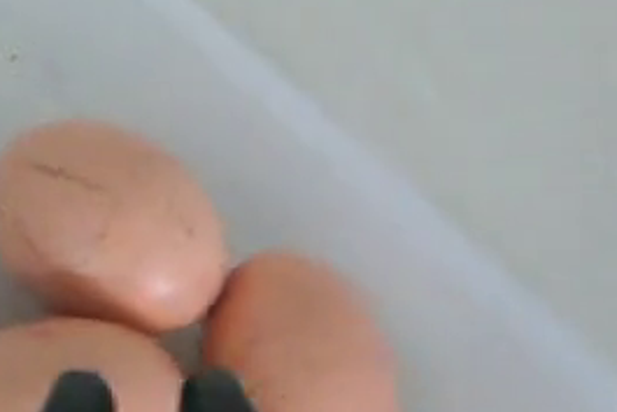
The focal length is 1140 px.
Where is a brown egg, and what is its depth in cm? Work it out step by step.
Location: (101, 217)
Opposite edges: (87, 314), (128, 132)
Apparent size = sqrt((128 - 87)^2 + (314 - 132)^2) = 187 px
Physical size: about 4.1 cm
Depth = focal length * physical size / apparent size = 1140 * 4.1 / 187 = 25.0 cm
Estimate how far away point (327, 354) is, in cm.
24.6
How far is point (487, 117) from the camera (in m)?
0.361
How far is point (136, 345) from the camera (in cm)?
23.6
